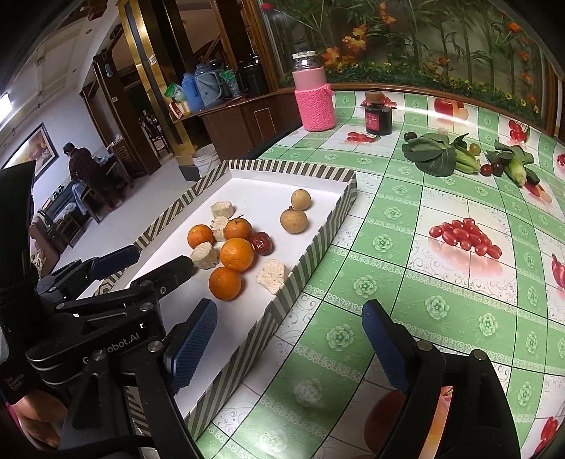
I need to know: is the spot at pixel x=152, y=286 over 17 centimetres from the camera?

No.

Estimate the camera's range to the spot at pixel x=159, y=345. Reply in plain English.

The spot at pixel x=159, y=345 sits about 6.9 centimetres away.

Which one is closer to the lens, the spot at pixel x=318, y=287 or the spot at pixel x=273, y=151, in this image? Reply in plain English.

The spot at pixel x=318, y=287.

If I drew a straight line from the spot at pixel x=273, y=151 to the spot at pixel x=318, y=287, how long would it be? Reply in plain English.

Roughly 30.8 centimetres in a straight line.

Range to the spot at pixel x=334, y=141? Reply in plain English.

38.1 centimetres from the camera.

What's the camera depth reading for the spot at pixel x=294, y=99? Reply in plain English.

That's 114.7 centimetres.

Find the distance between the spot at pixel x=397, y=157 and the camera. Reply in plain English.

Close to 30.1 centimetres.

